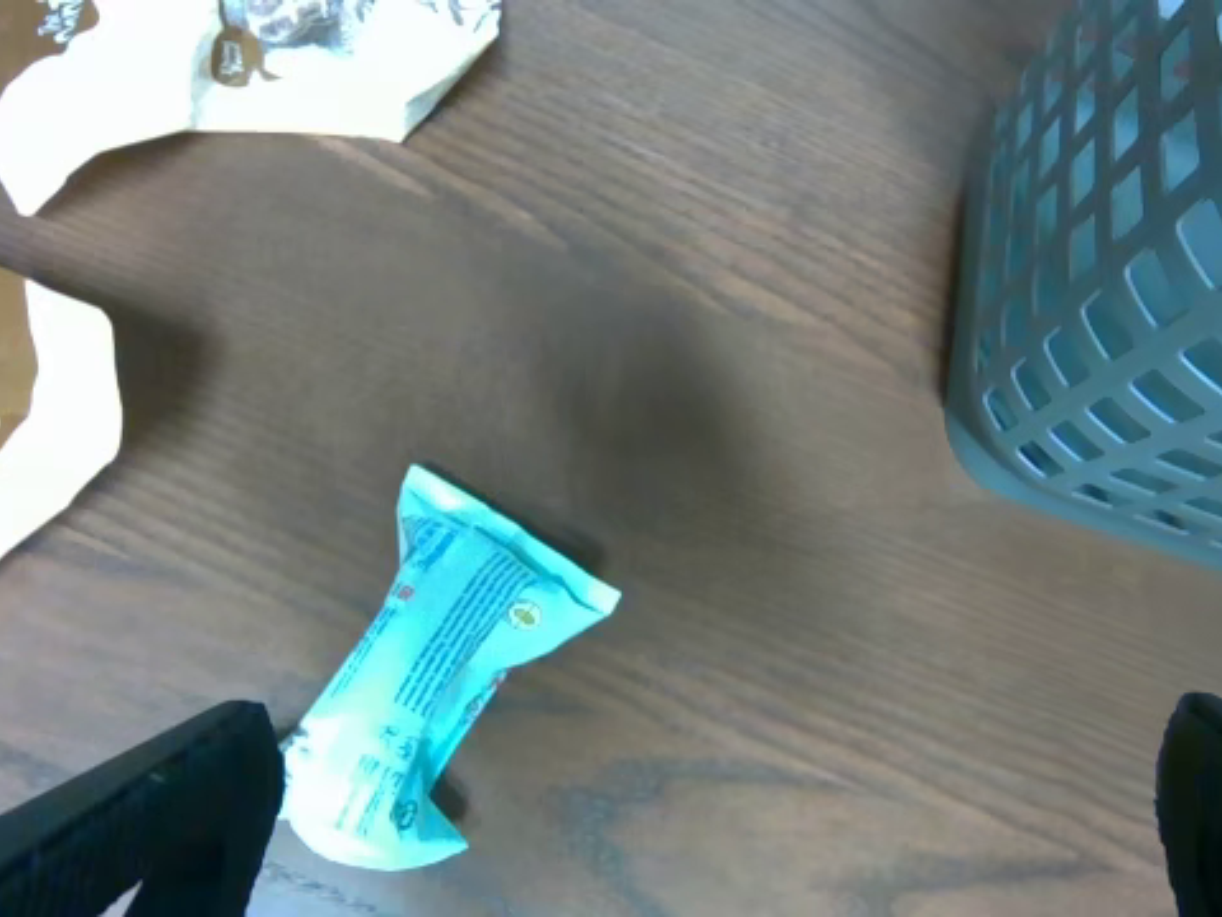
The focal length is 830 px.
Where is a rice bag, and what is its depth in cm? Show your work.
Location: (492, 597)
Edges: (316, 852), (518, 527)
Size in pixels = sqrt((518 - 316)^2 + (852 - 527)^2) = 383 px
Physical size ≈ 11.3 cm
Distance = focal length * physical size / size in pixels = 830 * 11.3 / 383 = 24.5 cm
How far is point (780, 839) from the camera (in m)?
0.293
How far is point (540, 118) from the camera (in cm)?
38.3
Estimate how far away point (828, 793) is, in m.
0.303
